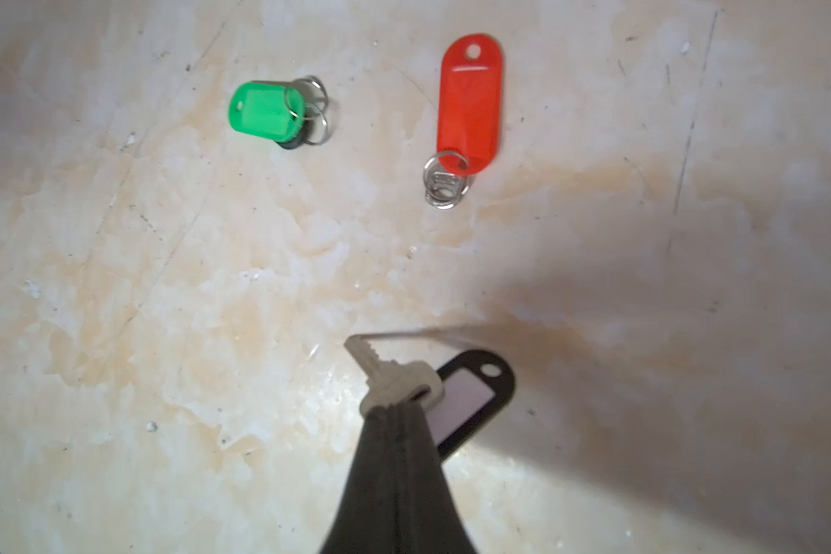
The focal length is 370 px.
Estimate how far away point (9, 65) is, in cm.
25.7
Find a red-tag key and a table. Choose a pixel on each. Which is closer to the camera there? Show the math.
Red-tag key: at (471, 104), depth ≈ 13.4 cm
Table: at (88, 272), depth ≈ 21.4 cm
Compare the depths: 13.4 < 21.4
Closer to the camera: red-tag key
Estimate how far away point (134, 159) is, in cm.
20.4
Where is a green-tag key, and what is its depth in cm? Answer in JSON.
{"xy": [267, 115], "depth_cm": 16.4}
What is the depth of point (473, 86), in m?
0.135
